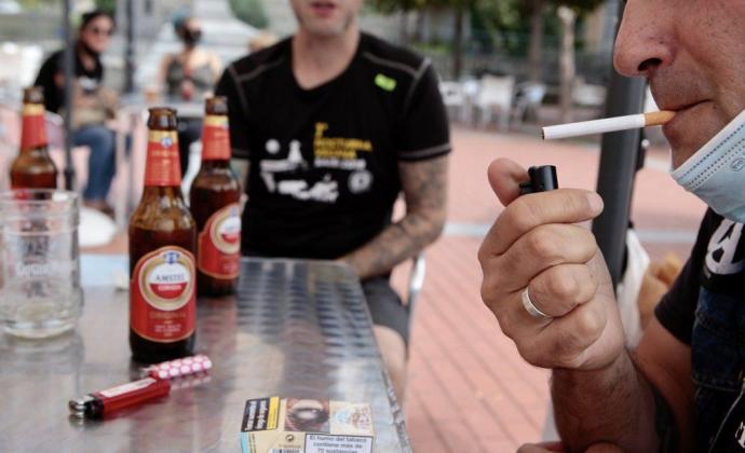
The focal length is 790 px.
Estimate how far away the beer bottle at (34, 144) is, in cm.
193.6
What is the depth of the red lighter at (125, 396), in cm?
123.9
